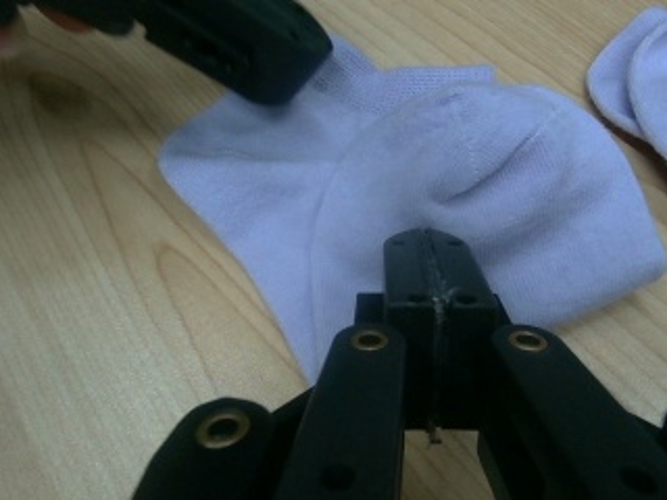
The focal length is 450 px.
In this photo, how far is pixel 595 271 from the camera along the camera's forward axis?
101 millimetres

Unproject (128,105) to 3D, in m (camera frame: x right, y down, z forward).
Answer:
(-0.066, -0.047, 0.154)

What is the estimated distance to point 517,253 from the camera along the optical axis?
9.5cm

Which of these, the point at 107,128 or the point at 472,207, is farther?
the point at 107,128

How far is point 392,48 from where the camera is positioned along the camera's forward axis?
15.4cm

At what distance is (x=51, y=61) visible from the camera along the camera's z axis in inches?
6.55

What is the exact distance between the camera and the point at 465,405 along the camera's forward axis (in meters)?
0.08

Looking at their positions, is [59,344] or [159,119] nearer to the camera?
[59,344]

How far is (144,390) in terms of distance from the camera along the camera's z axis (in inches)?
4.39

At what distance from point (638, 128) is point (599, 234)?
43 mm

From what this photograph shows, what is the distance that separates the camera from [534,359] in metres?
0.06

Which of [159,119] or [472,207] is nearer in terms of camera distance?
[472,207]

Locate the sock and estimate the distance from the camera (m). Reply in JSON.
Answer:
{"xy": [478, 178], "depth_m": 0.106}

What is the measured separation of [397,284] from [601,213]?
59mm

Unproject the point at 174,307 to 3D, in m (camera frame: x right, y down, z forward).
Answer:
(-0.040, 0.015, 0.120)

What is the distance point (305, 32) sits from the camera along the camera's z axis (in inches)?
4.47

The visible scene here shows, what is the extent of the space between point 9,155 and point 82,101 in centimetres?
2.7

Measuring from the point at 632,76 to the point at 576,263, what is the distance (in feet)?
0.21
